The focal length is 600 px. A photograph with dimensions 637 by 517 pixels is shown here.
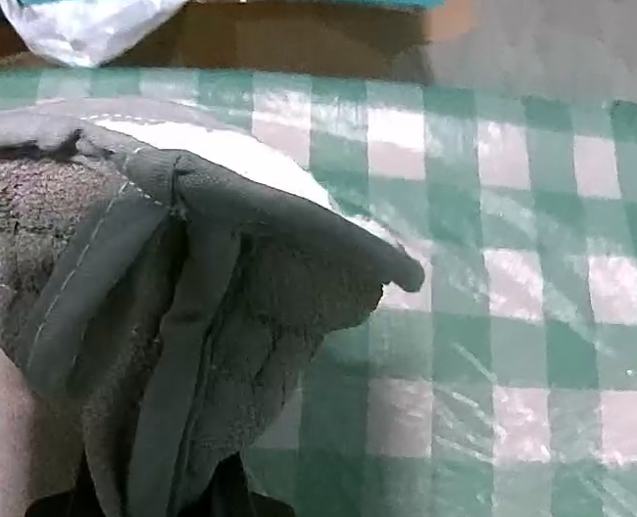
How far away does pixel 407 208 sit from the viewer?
11.81 inches

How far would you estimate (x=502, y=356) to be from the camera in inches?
10.88

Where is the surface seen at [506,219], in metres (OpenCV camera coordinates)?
(0.098, -0.020, 0.303)

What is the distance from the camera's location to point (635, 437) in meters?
0.26

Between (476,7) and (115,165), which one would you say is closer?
(115,165)

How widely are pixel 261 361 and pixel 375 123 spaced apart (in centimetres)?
23.2

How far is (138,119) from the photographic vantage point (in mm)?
95

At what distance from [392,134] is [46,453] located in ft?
0.82

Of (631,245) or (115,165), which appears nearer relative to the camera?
(115,165)

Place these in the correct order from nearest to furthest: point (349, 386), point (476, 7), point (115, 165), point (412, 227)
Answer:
point (115, 165)
point (349, 386)
point (412, 227)
point (476, 7)

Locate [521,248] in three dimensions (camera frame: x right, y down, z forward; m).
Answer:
(0.105, -0.006, 0.299)

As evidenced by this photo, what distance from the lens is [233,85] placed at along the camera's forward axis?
30.9cm

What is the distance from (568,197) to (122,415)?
28.2 cm

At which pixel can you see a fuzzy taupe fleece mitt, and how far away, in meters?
[147, 294], 0.092 meters

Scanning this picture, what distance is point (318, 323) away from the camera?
0.10 m

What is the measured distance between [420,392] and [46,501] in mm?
203

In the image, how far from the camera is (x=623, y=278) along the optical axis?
0.970 feet

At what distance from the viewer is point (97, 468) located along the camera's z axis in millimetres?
90
